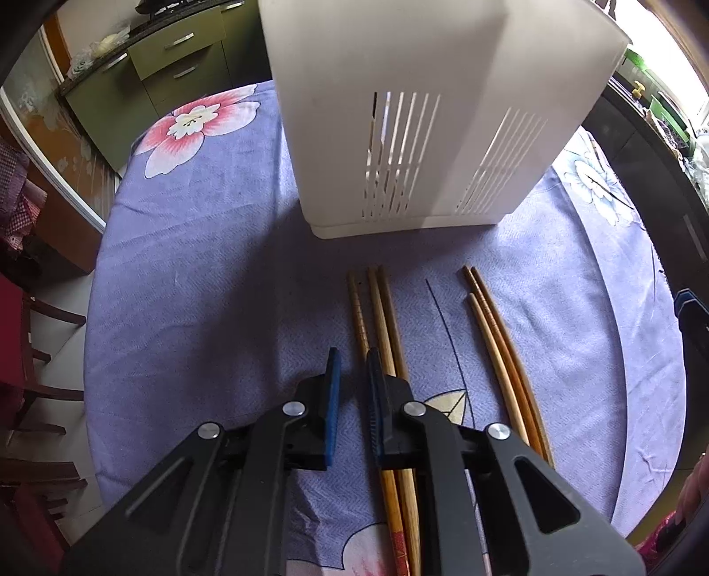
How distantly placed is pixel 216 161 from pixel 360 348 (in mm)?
186

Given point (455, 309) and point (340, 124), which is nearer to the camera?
point (340, 124)

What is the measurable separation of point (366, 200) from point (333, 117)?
0.174 feet

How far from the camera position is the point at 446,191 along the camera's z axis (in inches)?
4.97

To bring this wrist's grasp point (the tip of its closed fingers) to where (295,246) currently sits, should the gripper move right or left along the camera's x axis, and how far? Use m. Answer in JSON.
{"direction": "left", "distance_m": 0.033}

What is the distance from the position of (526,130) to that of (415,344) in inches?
4.70

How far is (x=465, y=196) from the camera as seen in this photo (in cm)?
13.2

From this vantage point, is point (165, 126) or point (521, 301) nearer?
point (521, 301)

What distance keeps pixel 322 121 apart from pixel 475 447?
0.12 m

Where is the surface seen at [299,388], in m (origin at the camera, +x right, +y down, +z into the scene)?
(-0.019, 0.036, 0.095)

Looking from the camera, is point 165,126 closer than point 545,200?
No

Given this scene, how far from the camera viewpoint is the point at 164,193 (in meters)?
0.18

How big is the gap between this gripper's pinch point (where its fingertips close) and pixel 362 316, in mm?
25

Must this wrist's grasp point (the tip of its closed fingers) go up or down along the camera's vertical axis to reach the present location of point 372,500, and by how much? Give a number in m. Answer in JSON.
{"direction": "down", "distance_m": 0.072}

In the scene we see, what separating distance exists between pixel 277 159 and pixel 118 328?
0.562 ft

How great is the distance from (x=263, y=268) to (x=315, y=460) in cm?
11.4

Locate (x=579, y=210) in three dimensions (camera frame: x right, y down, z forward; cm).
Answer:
(21.4, -7.6, 18.2)

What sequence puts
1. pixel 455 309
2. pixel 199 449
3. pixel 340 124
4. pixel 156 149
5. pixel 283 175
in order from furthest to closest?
pixel 156 149 → pixel 283 175 → pixel 455 309 → pixel 340 124 → pixel 199 449

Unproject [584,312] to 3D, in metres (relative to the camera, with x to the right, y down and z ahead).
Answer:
(0.172, 0.016, 0.147)

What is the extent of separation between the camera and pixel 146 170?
18.9cm

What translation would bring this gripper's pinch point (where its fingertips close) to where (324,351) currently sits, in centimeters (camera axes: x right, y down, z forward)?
(-1.4, -0.4, 0.6)

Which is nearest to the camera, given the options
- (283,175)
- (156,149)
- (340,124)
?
(340,124)

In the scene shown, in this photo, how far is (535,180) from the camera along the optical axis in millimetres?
120

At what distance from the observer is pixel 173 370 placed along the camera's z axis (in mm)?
129

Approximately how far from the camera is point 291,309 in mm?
144

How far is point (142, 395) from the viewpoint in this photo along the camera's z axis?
0.398 feet

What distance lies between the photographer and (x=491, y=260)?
0.16 metres
